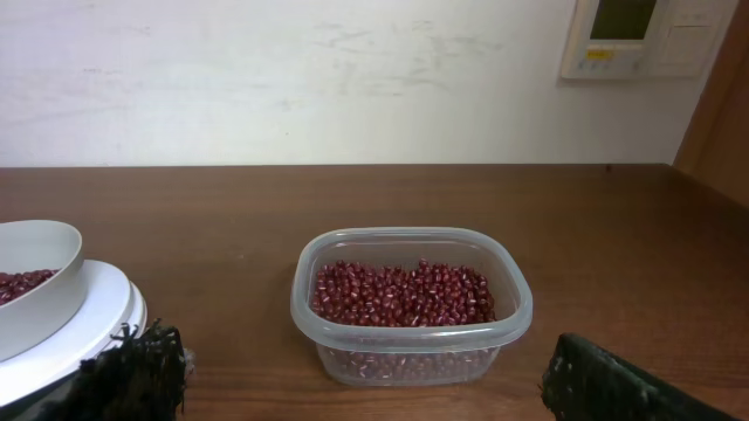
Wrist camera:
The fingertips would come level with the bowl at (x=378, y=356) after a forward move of 11 centimetres.
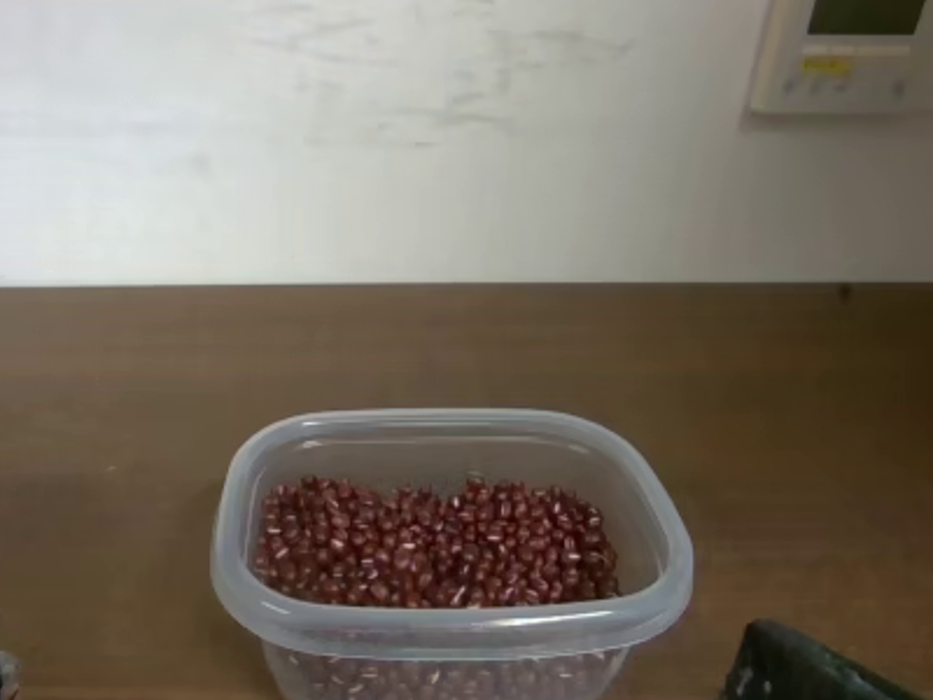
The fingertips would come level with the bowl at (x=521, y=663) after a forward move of 11 centimetres.
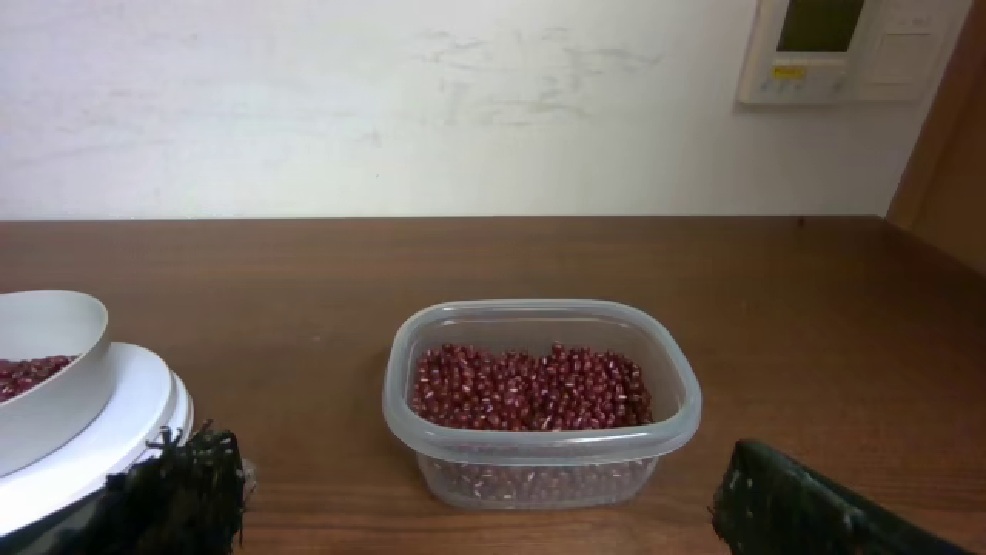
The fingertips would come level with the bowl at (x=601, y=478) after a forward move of 12 centimetres.
